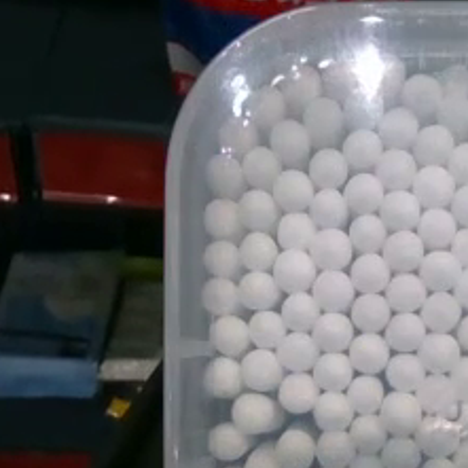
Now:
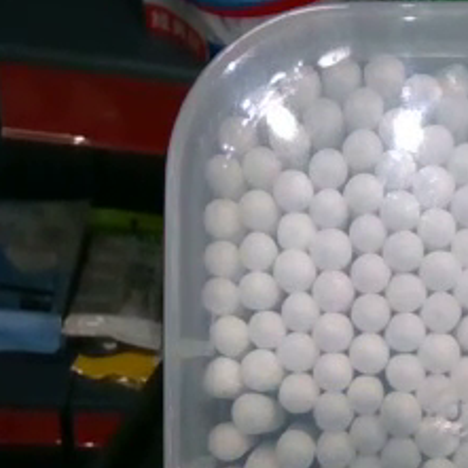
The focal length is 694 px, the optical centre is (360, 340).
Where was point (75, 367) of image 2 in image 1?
[110, 411]
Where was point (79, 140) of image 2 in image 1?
[112, 200]
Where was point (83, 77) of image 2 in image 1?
[117, 142]
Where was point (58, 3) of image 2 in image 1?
[93, 75]
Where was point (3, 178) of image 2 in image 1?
[42, 232]
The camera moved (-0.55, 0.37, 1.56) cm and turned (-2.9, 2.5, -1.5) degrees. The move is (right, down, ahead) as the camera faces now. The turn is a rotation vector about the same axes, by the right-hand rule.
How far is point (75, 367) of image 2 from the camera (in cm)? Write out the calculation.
Match in image 1: (110, 411)
Lens distortion: small
Corrected for the turn = (110, 411) rotated by (2.9, -2.5, 1.5) degrees = (75, 370)
Shift in y = 370 - 367 = 3 px, too small to triangulate
Estimated depth ≈ 73.4 cm
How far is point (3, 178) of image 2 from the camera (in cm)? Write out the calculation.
Match in image 1: (42, 232)
Lens distortion: small
Corrected for the turn = (42, 232) rotated by (2.9, -2.5, 1.5) degrees = (5, 184)
Shift in y = 184 - 178 = 6 px, too small to triangulate
Estimated depth ≈ 77.5 cm
